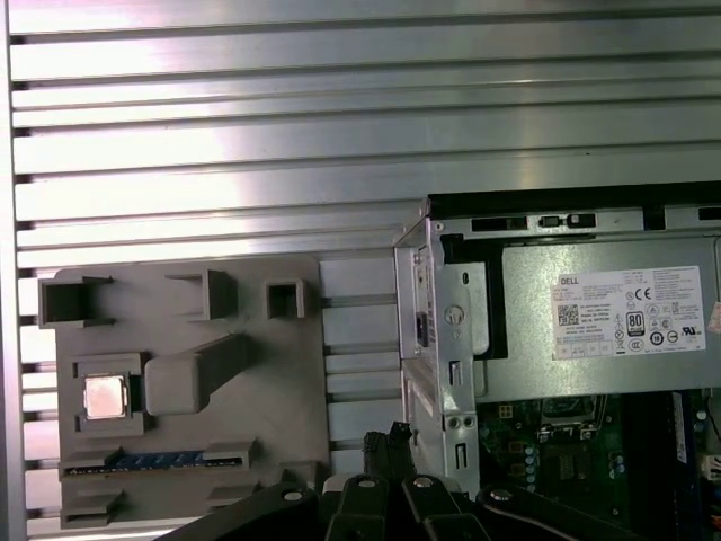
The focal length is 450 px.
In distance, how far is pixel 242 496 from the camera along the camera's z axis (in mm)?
345

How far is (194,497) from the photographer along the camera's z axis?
1.190ft

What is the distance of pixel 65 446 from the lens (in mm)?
362

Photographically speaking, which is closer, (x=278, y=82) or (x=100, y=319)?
(x=100, y=319)

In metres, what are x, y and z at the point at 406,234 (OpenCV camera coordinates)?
(0.031, -0.028, 0.297)

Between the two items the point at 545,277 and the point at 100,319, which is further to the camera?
the point at 100,319

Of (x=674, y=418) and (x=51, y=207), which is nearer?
(x=674, y=418)

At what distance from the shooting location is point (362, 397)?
0.376 meters

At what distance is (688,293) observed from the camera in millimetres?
223

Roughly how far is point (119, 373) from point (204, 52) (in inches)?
10.99

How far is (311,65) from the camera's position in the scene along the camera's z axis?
0.385 meters

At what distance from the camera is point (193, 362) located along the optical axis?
231 mm

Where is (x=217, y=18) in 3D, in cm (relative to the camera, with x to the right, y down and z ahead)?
(-12.2, -22.4, 38.3)

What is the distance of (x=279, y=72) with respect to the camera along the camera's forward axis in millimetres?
384

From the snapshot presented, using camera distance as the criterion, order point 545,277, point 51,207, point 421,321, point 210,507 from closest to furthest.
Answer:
point 545,277, point 421,321, point 210,507, point 51,207

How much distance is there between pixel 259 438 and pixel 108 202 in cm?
23.7

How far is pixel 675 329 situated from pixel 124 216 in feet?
1.313

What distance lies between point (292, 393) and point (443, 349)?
0.198 m

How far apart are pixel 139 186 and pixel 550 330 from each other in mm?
340

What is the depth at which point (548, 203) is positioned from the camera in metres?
0.211

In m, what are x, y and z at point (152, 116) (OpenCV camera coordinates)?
(-0.177, -0.138, 0.381)

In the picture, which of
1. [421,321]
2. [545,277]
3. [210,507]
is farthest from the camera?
[210,507]

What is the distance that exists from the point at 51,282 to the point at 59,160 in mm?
118
